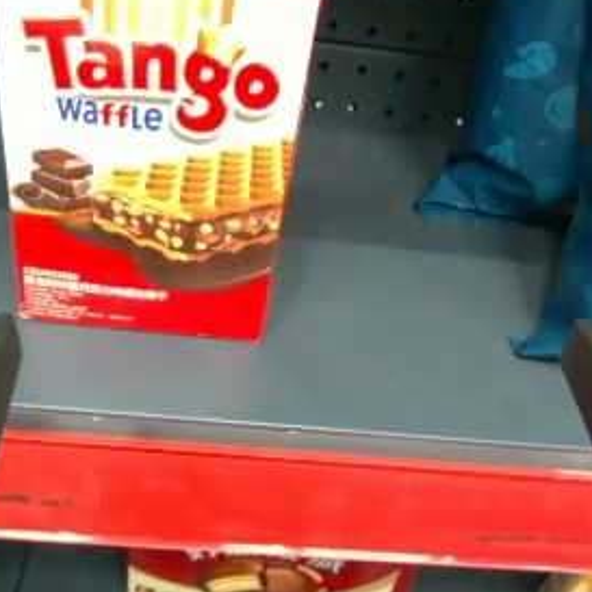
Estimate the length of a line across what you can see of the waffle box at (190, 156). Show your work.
Actual size ≈ 10.9 cm
Endpoints: (5, 156), (293, 156)
Size in the image = 293 - 5 = 288 px
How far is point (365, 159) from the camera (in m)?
0.476
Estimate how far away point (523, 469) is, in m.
0.283
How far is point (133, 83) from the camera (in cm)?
24.7
